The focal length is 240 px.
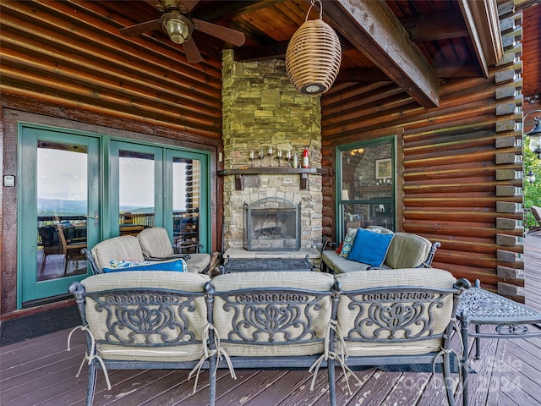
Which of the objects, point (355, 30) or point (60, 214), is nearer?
point (355, 30)

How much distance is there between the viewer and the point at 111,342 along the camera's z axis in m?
1.34

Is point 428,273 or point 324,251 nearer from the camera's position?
point 428,273

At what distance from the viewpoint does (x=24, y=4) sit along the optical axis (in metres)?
2.65

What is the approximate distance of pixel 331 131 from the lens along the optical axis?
182 inches

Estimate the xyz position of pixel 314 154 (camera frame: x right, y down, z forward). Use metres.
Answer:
(0.83, -0.91, 4.56)

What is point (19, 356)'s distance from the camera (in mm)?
1979

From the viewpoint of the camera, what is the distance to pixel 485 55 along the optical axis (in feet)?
9.14

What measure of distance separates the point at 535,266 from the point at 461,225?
271 cm

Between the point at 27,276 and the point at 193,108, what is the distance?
128 inches

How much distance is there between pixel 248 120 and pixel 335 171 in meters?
1.85

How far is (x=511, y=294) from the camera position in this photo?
2838mm

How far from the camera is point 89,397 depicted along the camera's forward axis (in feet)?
4.35

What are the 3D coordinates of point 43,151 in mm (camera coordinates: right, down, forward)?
(-2843, -641, 3061)

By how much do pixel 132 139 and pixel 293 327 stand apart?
3637mm

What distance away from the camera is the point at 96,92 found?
131 inches

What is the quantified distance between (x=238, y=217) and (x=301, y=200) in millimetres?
1185

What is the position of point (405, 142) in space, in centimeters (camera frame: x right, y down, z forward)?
(206, -92, 373)

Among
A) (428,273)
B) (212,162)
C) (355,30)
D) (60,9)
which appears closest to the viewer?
(428,273)

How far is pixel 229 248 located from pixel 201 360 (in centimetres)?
316

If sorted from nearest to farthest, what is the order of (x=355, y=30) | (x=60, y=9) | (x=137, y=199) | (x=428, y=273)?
(x=428, y=273)
(x=355, y=30)
(x=60, y=9)
(x=137, y=199)

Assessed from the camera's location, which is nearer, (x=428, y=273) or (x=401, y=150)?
(x=428, y=273)

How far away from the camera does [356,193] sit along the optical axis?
440cm
